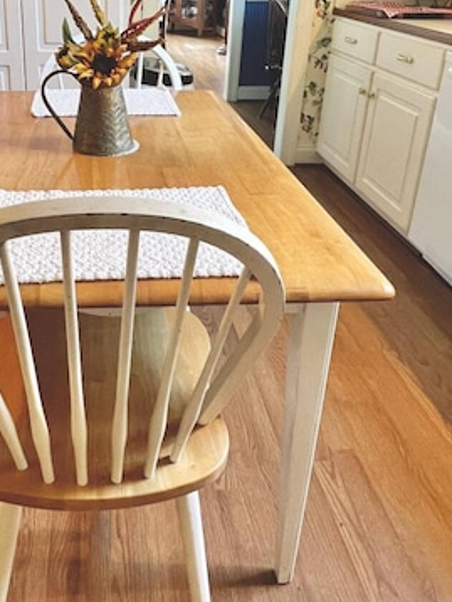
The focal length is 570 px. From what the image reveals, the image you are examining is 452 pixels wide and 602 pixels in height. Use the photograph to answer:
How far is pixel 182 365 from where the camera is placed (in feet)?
3.51

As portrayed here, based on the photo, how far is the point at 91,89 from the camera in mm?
1111

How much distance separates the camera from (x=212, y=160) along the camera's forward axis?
1208 mm

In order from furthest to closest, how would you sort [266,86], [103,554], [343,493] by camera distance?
[266,86] > [343,493] > [103,554]

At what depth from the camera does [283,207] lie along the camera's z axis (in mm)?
1040

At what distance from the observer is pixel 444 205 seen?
7.35 ft

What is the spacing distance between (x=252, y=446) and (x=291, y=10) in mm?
2398

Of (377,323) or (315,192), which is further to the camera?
(315,192)

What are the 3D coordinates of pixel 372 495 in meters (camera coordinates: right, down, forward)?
(0.33, 0.43, 1.59)

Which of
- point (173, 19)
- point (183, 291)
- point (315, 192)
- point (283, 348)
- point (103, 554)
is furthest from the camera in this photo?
point (173, 19)

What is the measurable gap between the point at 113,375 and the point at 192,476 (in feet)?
0.75

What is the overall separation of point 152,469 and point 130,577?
55 cm

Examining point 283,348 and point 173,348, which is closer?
point 173,348

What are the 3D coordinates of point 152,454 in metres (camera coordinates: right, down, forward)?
(-0.11, 0.20, 0.86)

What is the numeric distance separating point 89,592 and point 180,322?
32.2 inches

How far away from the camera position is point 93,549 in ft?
4.42

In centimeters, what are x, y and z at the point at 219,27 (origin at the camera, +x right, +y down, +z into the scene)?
(-8, -372, 726)

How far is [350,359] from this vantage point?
2027 mm

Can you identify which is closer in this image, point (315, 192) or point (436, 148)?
point (436, 148)

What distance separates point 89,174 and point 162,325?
0.33 metres

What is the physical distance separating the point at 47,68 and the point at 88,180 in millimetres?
1195

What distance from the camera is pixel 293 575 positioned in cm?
138

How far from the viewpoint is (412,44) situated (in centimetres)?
230
